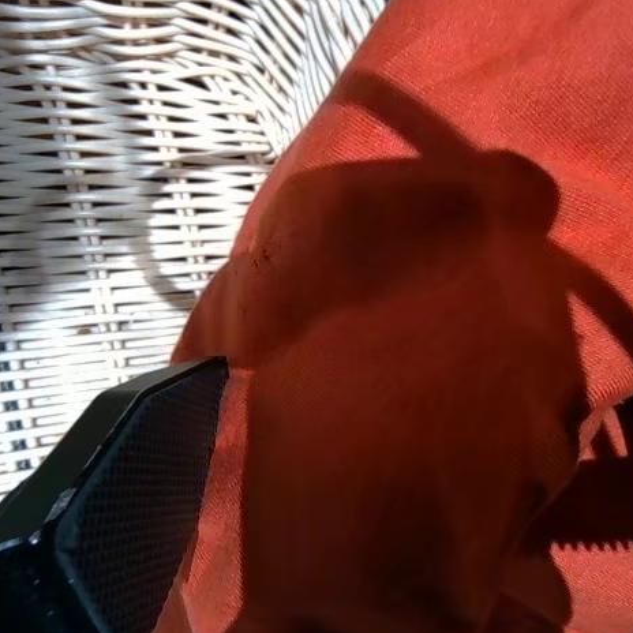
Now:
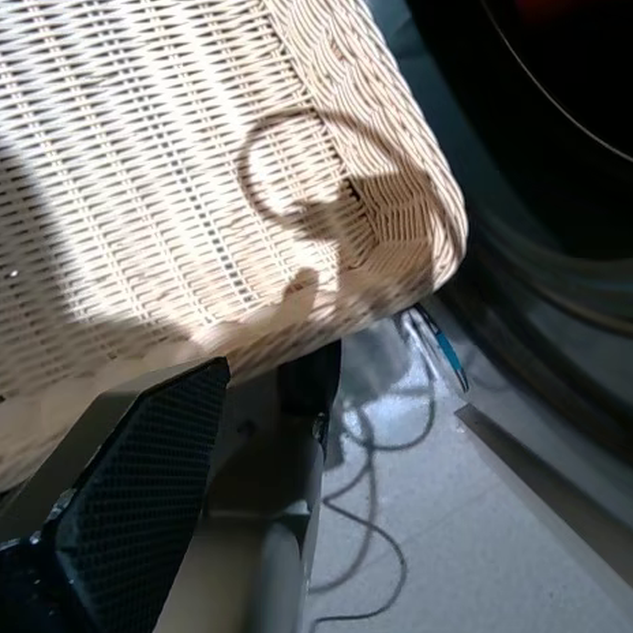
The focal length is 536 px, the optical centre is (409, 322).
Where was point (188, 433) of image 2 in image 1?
on the gripper
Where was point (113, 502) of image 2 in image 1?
on the gripper
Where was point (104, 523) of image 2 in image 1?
on the gripper
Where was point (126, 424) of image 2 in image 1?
on the gripper
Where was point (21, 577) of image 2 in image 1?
on the gripper
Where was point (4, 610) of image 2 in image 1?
on the gripper
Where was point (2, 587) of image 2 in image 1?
on the gripper
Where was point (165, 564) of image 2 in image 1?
on the gripper
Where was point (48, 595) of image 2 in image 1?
on the gripper
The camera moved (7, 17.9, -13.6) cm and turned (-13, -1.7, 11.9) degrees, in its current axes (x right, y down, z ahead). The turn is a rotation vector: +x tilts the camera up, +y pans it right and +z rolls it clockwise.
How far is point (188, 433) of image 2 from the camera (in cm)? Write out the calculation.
In image 1: it moves with the camera, so can't triangulate
Estimated depth ≈ 9.2 cm
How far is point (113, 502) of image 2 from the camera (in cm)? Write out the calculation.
In image 1: it moves with the camera, so can't triangulate
Estimated depth ≈ 6.9 cm
